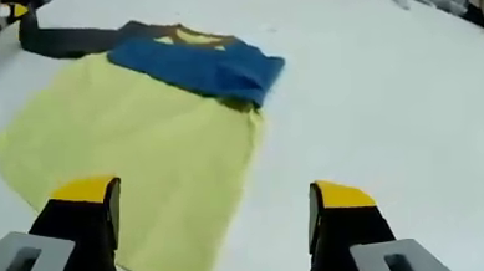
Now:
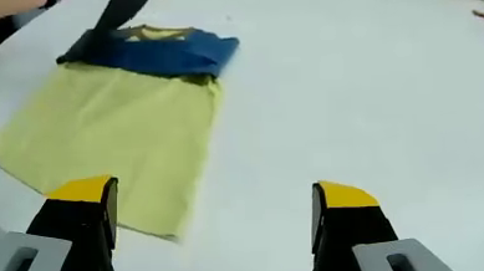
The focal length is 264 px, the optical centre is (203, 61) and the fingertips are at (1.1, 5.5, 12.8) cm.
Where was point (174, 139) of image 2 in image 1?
[204, 174]
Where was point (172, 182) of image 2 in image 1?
[197, 225]
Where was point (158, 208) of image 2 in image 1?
[180, 255]
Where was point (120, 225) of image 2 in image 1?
[133, 269]
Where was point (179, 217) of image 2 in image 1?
[202, 270]
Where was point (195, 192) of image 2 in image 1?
[223, 240]
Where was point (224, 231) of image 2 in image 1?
out of view
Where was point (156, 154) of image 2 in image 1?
[181, 188]
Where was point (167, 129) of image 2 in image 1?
[197, 162]
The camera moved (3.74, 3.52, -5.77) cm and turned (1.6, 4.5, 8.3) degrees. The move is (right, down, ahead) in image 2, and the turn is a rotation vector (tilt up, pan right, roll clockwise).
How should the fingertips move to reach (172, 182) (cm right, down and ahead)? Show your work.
Match in image 1: (197, 225)
Lens distortion: too large to triangulate
Depth by eye ≈ 28.2 cm
Right of the camera ≈ -3.7 cm
Down from the camera ≈ 14.1 cm
From the fingertips = (right, down, depth) − fingertips = (-3.7, 14.1, 28.2) − (1.1, 5.5, 12.8) = (-4.8, 8.6, 15.4) cm
If I closed now, would that point be between the fingertips? no
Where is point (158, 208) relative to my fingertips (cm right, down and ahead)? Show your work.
Match in image 1: (180, 255)
Lens distortion: too large to triangulate
Depth by eye ≈ 25.4 cm
Right of the camera ≈ -5.0 cm
Down from the camera ≈ 16.1 cm
From the fingertips = (right, down, depth) − fingertips = (-5.0, 16.1, 25.4) − (1.1, 5.5, 12.8) = (-6.1, 10.6, 12.6) cm
If I closed now, would that point be between the fingertips? no
